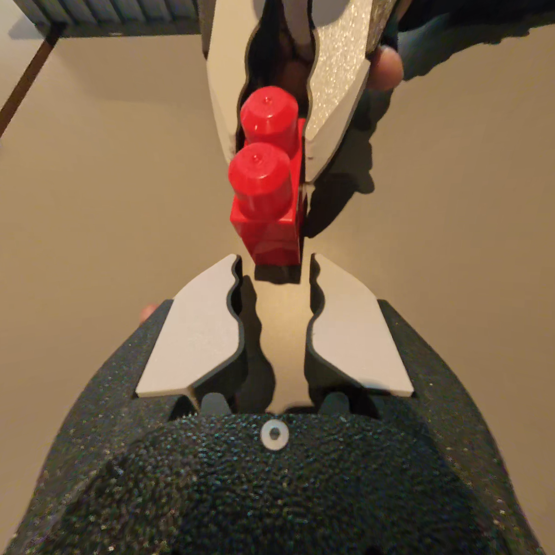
Input: Tell me by how much pixel 120,1 is farther from the camera than pixel 234,321. Use centimeters. A rough figure will do. Digits only.
Output: 18
Input: Could you estimate how far pixel 464,202 is from the camera (centimeters)? A rough figure will do. Digits only.
Output: 16
Input: For this photo, is pixel 56,376 or pixel 242,491 closer to the camera?
Output: pixel 242,491
Input: Let me know the depth of pixel 148,324. Use centimeters. A rough figure will do. Digits only.
Output: 8
Input: Give me the depth of pixel 23,250. Use centimeters. A rough figure will do. Digits only.
Output: 19
Input: Determine the distance from pixel 464,202 to pixel 234,321. Use centimeters. A rough figure will do. Digits only.
Output: 18
